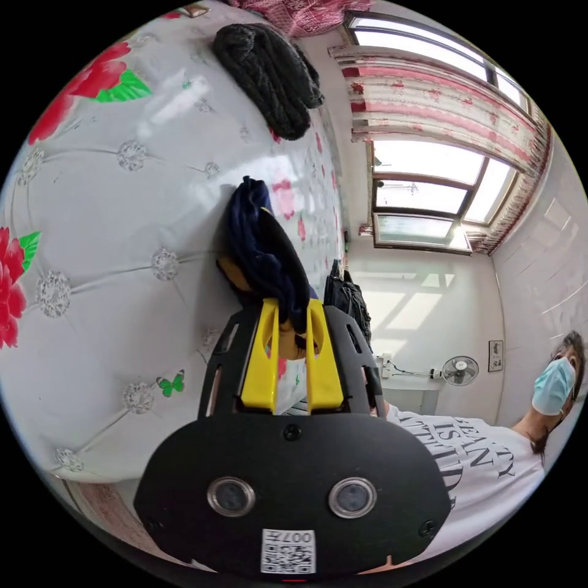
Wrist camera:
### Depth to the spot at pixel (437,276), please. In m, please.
Estimated at 2.03 metres.

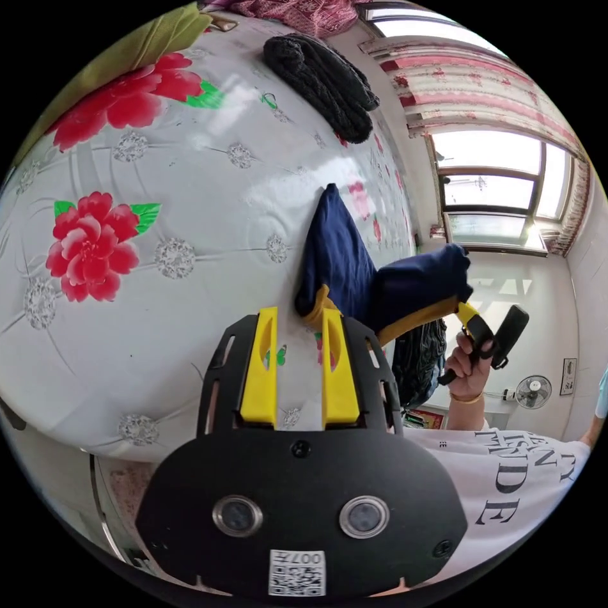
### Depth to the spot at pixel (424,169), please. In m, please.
Estimated at 1.31 metres.

